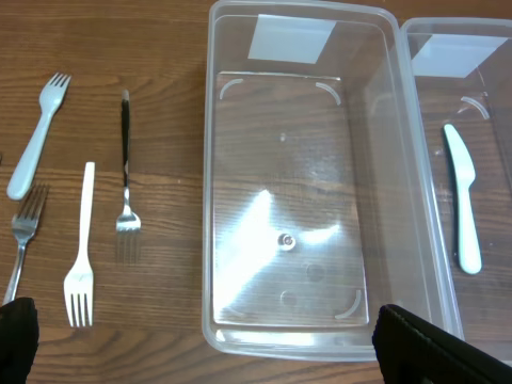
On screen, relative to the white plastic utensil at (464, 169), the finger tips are lower.
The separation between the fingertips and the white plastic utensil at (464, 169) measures 0.42 meters.
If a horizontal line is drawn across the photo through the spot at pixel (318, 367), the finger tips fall above it.
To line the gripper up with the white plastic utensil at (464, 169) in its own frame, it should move 0.29 meters right and 0.07 meters down.
